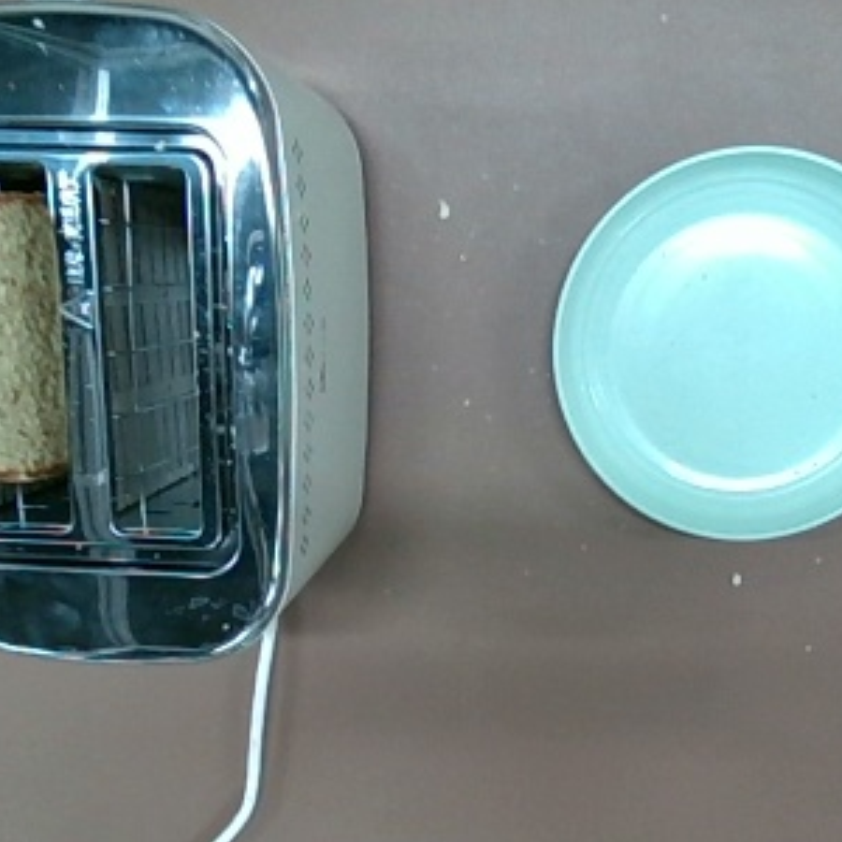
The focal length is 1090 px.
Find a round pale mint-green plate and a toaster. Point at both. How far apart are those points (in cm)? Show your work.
Round pale mint-green plate: at (747, 346), depth ≈ 56.9 cm
Toaster: at (197, 178), depth ≈ 39.1 cm
Difference across the image ≈ 23.7 cm
Depth difference = 56.9 - 39.1 = 17.8 cm
Total distance = sqrt(difference across the image^2 + depth difference^2) = sqrt(23.7^2 + 17.8^2) = 29.6 cm
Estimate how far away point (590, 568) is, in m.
0.610
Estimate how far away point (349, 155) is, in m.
0.518
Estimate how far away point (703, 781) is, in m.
0.638
